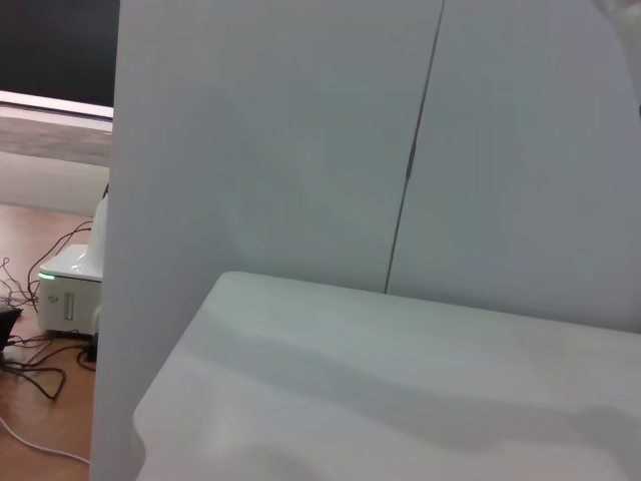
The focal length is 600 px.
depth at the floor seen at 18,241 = 2831 mm
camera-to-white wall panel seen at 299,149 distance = 750 mm
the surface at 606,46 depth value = 730 mm
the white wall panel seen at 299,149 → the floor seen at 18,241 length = 2506 mm
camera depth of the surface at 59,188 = 3675 mm
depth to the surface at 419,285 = 808 mm
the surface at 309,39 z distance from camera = 714 mm
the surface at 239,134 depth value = 743 mm
